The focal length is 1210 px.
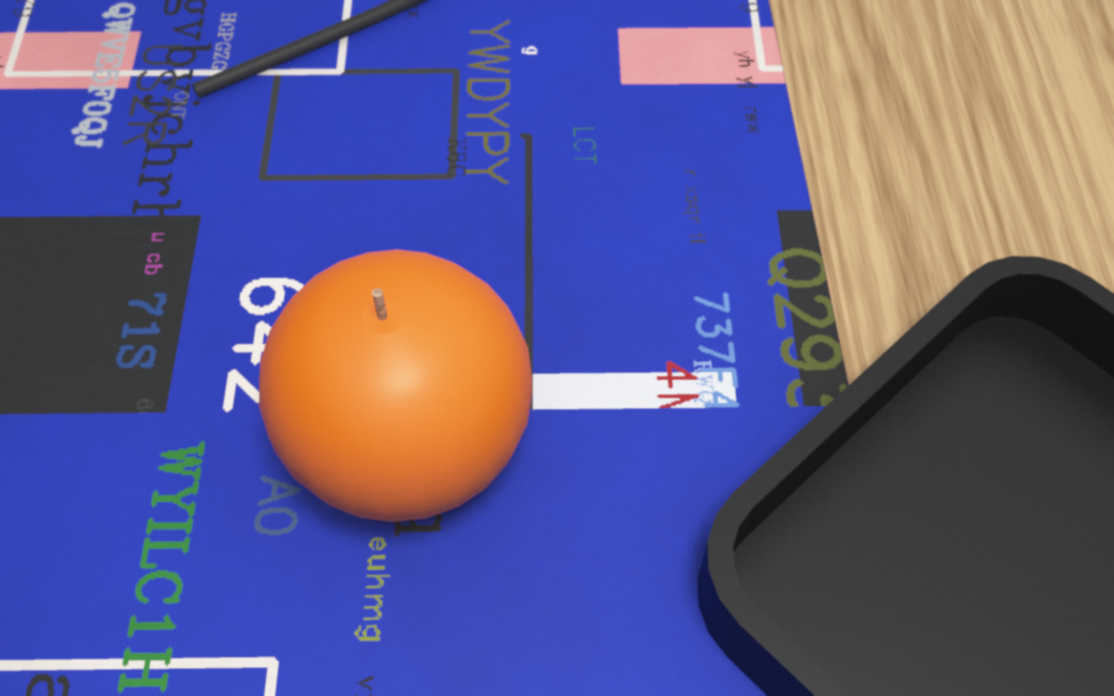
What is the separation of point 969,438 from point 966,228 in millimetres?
79

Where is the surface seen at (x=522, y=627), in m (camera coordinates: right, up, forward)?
(-0.009, -0.074, 0.320)

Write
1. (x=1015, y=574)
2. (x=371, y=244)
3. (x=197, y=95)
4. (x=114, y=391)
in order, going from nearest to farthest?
(x=1015, y=574)
(x=114, y=391)
(x=371, y=244)
(x=197, y=95)

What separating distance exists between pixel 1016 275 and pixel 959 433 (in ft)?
0.16

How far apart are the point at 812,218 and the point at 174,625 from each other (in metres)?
0.23

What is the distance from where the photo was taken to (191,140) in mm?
410

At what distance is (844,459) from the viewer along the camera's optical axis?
34.3cm

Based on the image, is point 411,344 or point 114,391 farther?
point 114,391

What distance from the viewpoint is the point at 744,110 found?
418 mm

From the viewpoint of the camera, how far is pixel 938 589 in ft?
1.06

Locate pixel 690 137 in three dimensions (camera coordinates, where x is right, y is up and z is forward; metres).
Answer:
(0.045, 0.072, 0.411)

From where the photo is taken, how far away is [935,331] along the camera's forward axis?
1.112ft

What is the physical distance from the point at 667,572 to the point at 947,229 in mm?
151

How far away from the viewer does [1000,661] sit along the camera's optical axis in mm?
312

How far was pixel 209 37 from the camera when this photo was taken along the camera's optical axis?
17.16 inches

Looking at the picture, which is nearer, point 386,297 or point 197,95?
point 386,297

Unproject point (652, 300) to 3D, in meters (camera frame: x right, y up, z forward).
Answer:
(0.030, 0.015, 0.376)

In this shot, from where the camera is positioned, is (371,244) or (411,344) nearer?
(411,344)

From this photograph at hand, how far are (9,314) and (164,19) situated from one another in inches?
5.17

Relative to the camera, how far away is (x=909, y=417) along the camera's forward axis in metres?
0.35

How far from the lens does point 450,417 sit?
0.954 feet

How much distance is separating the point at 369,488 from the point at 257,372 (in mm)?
83

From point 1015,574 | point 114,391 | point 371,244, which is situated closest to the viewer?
point 1015,574
